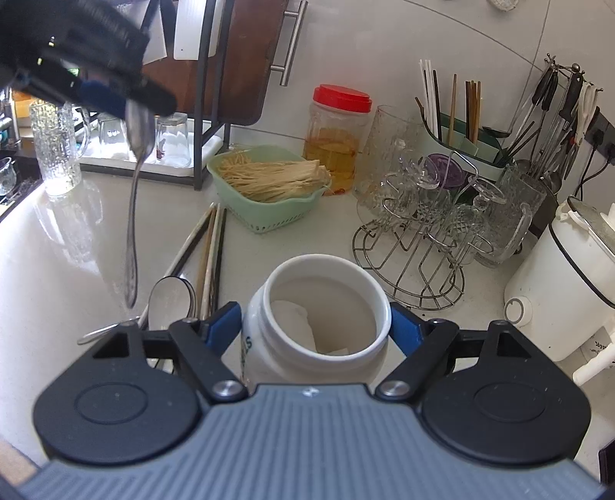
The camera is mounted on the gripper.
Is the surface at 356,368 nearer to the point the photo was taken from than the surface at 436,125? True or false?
True

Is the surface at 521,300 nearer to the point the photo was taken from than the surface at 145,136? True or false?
False

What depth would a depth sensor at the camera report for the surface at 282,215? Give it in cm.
33.6 cm

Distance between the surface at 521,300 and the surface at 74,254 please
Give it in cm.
56.1 cm

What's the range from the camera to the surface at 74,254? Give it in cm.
25.7 cm

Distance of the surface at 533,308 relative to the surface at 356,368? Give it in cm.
31.3 cm

